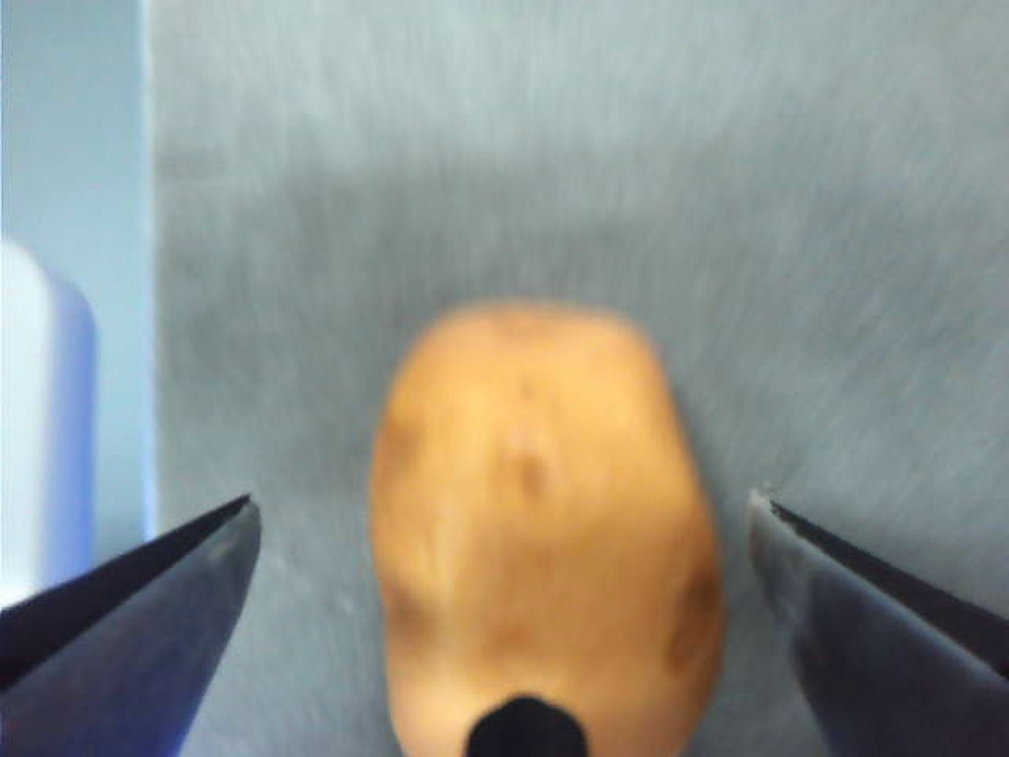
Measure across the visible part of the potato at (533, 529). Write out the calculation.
Actual size: about 6.1 cm
Opposite edges: (371, 529), (714, 529)
Apparent size = 714 - 371 = 343 px
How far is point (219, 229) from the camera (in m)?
0.186
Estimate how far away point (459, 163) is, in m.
0.190
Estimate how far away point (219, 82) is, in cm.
19.9
